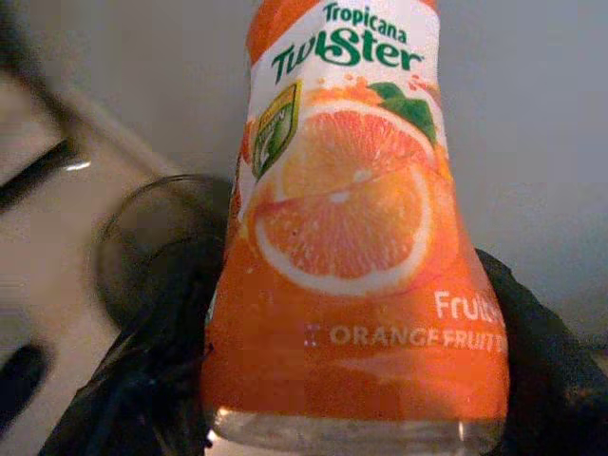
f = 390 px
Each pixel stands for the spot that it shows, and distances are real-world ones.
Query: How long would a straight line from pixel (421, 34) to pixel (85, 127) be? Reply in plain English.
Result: In the real scene, pixel (421, 34) and pixel (85, 127) are separated by 878 millimetres, point to point.
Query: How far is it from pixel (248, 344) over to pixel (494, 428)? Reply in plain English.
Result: A string stretched from pixel (248, 344) to pixel (494, 428) would measure 41 millimetres.
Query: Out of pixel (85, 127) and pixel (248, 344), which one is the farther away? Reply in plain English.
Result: From the camera's viewpoint, the farther of pixel (85, 127) and pixel (248, 344) is pixel (85, 127).
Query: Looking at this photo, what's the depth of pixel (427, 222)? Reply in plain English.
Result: The scene depth at pixel (427, 222) is 64 millimetres.
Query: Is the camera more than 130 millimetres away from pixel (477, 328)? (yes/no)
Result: no
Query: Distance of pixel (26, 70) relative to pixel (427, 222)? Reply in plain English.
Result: The Euclidean distance from pixel (427, 222) to pixel (26, 70) measures 992 millimetres.
